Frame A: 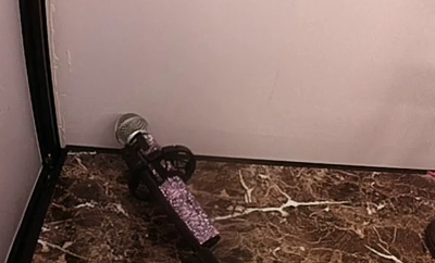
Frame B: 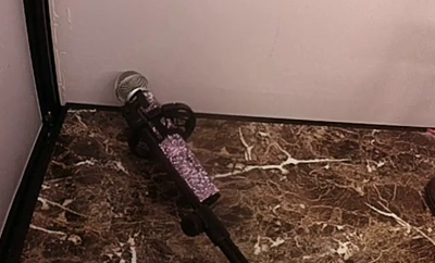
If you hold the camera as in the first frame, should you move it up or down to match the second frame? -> down
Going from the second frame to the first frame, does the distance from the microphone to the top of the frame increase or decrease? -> increase
